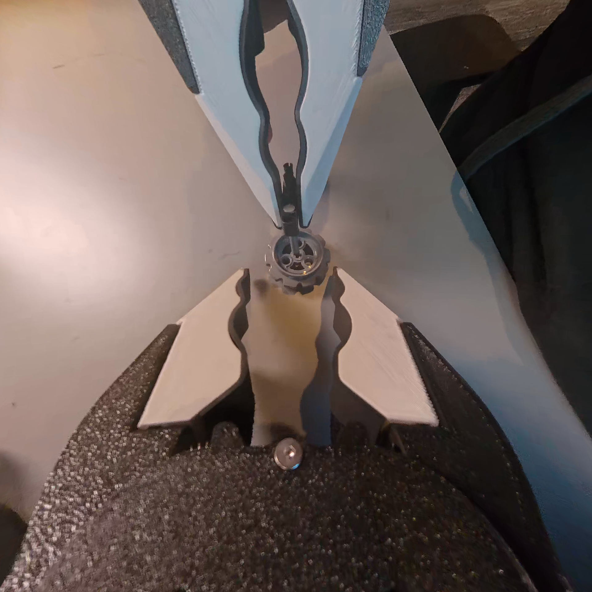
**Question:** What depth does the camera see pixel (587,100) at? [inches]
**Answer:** 5.0

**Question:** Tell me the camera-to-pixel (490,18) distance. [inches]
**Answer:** 12.9

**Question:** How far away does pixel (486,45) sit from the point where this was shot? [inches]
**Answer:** 12.4

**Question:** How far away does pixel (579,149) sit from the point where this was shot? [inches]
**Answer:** 5.2

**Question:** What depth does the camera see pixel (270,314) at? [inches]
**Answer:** 6.0

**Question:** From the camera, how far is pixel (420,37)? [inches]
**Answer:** 12.1

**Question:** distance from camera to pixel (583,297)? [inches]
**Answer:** 5.2

